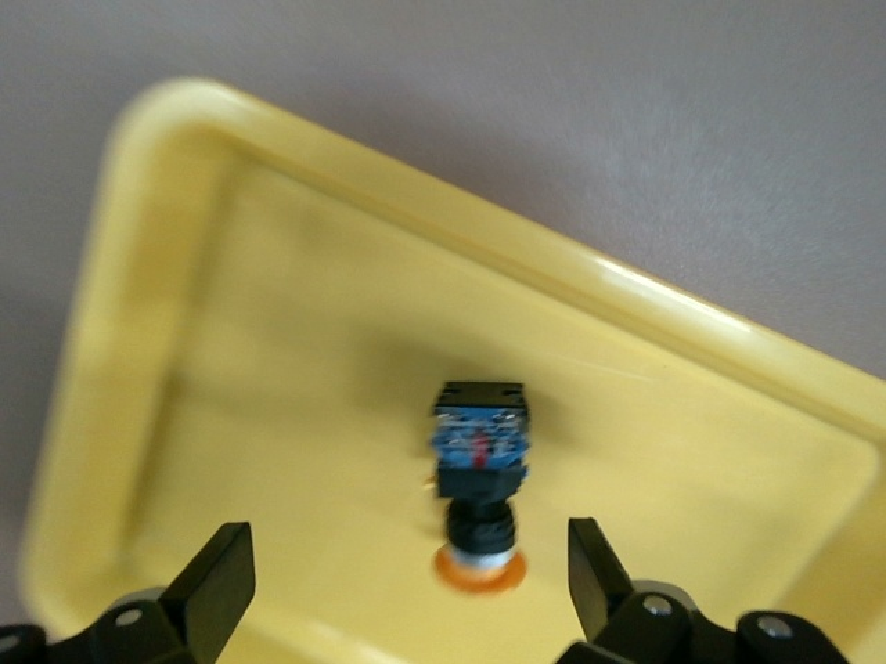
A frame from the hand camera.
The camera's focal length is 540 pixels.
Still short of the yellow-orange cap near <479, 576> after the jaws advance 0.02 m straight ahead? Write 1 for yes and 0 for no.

1

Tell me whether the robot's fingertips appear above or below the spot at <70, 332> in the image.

Below.

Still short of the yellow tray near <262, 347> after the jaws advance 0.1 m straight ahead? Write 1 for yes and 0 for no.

0

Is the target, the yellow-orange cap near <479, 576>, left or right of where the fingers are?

Right.

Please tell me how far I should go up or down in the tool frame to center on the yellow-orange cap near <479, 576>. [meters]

Down: 0.040 m.

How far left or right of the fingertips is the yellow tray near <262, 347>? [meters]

Left: 0.067 m.

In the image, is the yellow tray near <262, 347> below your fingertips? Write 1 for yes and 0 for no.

0.

